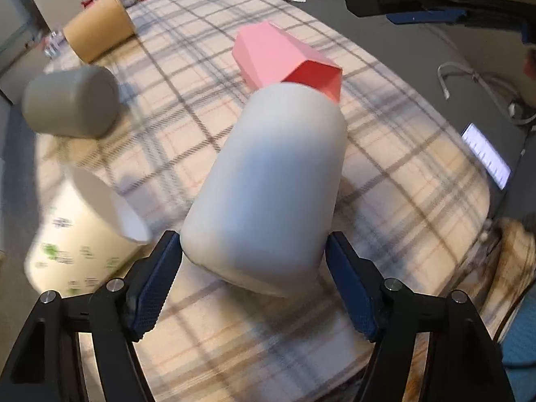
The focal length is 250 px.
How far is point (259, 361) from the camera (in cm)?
12.7
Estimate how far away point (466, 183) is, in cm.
16.7
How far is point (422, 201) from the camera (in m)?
0.166
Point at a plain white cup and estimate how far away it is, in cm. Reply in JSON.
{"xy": [257, 225], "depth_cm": 9.2}
